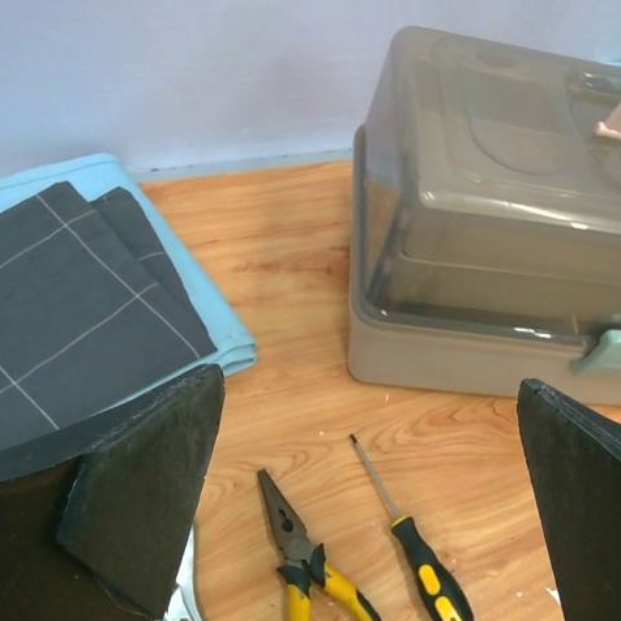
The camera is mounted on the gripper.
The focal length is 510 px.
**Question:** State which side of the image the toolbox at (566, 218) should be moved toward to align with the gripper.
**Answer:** Left.

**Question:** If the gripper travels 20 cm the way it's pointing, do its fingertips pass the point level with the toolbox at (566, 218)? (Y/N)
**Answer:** Y.

